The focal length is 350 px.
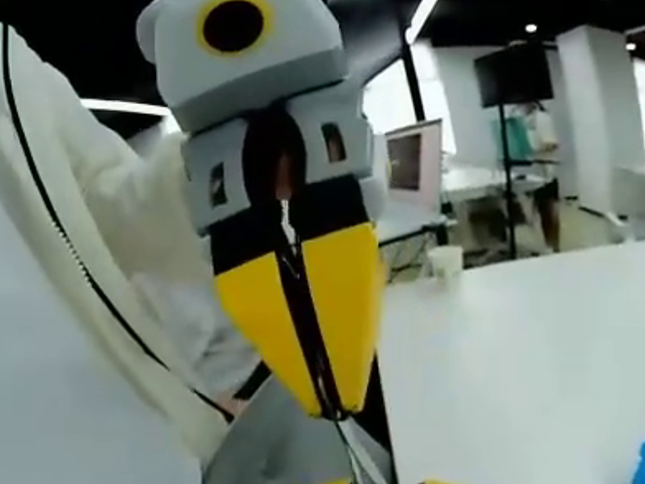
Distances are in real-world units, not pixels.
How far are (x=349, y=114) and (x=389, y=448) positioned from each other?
13.90 inches

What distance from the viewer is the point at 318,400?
0.085 m

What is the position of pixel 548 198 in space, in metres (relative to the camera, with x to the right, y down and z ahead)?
(1.694, -0.419, 2.261)

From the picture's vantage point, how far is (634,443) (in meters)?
0.200

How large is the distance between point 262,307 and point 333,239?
1.09 inches

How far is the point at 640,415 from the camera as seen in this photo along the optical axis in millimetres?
226

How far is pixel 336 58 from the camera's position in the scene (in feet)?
0.423

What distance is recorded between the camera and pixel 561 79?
367.0 cm

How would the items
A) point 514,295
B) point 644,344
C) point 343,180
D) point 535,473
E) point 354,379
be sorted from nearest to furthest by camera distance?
point 354,379 < point 343,180 < point 535,473 < point 644,344 < point 514,295

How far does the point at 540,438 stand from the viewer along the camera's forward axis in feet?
0.870

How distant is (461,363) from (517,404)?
0.380 feet

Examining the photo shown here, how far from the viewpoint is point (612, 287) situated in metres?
0.500

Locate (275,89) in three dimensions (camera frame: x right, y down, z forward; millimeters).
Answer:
(-21, -64, 136)

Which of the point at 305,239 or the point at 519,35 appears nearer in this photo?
the point at 305,239

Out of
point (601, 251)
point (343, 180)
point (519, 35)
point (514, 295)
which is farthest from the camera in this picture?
point (519, 35)

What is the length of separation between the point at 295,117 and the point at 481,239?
2822 millimetres

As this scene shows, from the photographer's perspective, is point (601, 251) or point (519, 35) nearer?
point (601, 251)

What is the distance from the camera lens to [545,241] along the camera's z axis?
2326 millimetres

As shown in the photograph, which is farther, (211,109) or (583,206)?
(583,206)

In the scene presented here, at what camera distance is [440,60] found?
408.8 centimetres

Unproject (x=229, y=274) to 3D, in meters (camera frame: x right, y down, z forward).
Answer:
(-0.029, 0.009, 0.107)

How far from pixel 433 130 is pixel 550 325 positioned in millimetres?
510

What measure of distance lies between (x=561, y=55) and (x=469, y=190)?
3.238m
